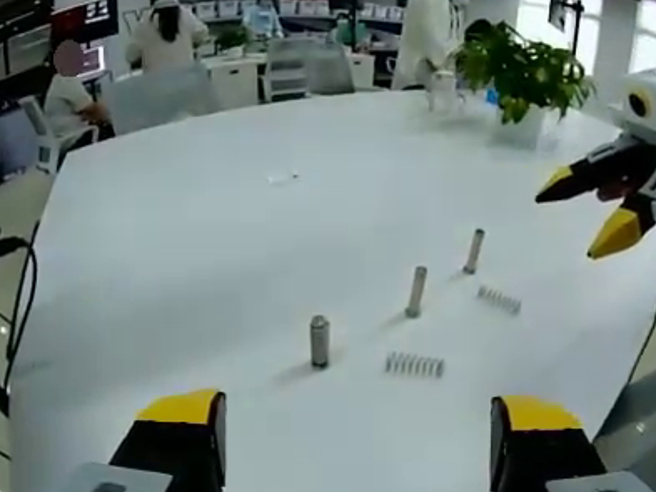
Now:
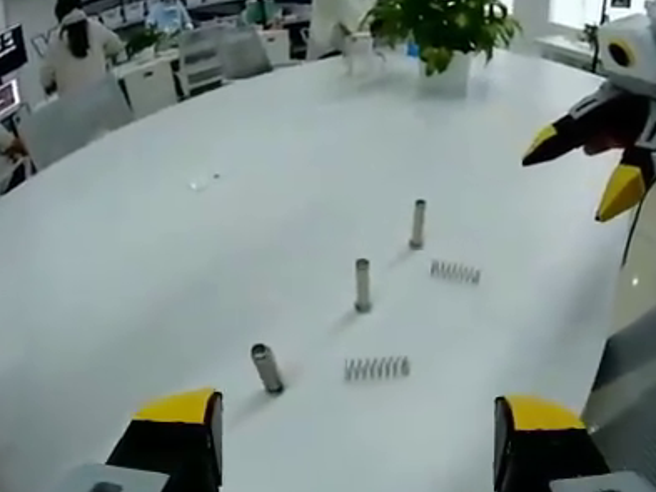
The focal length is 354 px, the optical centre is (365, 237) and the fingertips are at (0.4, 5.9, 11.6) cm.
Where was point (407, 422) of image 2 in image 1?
[433, 417]
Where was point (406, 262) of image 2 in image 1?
[457, 283]
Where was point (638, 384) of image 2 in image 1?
[646, 428]
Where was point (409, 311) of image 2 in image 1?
[454, 324]
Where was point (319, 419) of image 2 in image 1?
[354, 398]
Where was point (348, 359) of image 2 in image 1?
[390, 352]
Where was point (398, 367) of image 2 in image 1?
[433, 368]
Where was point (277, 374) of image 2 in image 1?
[326, 349]
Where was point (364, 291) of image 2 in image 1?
[417, 298]
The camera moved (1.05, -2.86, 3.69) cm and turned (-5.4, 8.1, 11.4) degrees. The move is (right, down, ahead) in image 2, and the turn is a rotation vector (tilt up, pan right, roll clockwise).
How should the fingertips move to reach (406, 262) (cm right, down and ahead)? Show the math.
In image 1: (457, 283)
Lens distortion: small
With the camera's turn undone = (457, 283) rotated by (5.4, -8.1, -11.4) degrees = (409, 235)
Shift in y = 235 - 262 = -27 px
Pixels from centre = 235 - 237 = -2 px
Depth = (focal length * move down - pixels from centre * move ahead) / shift = (354 * (-2.86) - (-2) * 3.69) / (-27) = (-1012.44 - (-7.38)) / (-27) = -1005.06 / (-27) = 37.2 cm
Right of the camera = (x - centre x) * depth / focal length = (406 - 365) * 37.2 / 354 = 4.3 cm
Down from the camera = (y - centre y) * depth / focal length = (262 - 237) * 37.2 / 354 = 2.6 cm
Offset = (right, down, depth) - fingertips = (4.3, 2.6, 37.2) - (0.4, 5.9, 11.6) = (3.9, -3.3, 25.6) cm
Would the fingertips close on that exact spot? no
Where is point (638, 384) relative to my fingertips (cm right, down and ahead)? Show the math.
In image 1: (646, 428)
Lens distortion: large, but it mostly cancels out here
With the camera's turn undone = (646, 428) rotated by (5.4, -8.1, -11.4) degrees = (588, 325)
Shift in y = 325 - 384 = -59 px
Pixels from centre = 325 - 237 = 88 px
Depth = (focal length * move down - pixels from centre * move ahead) / shift = (354 * (-2.86) - 88 * 3.69) / (-59) = (-1012.44 - 324.72) / (-59) = -1337.16 / (-59) = 22.7 cm
Right of the camera ~ 24.6 cm
Down from the camera ~ 13.3 cm
Offset = (right, down, depth) - fingertips = (24.6, 13.3, 22.7) - (0.4, 5.9, 11.6) = (24.2, 7.4, 11.1) cm
Would the fingertips close on that exact spot? no
